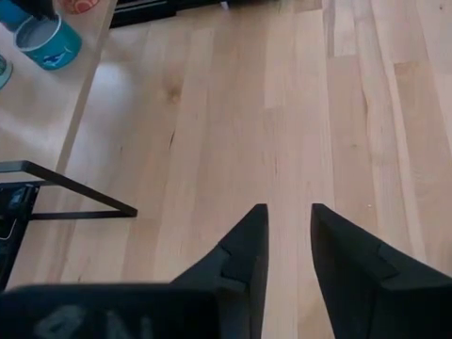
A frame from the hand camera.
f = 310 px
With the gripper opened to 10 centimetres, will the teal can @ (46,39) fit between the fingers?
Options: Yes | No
Yes
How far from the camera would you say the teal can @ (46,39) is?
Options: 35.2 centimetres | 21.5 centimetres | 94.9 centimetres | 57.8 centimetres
35.2 centimetres
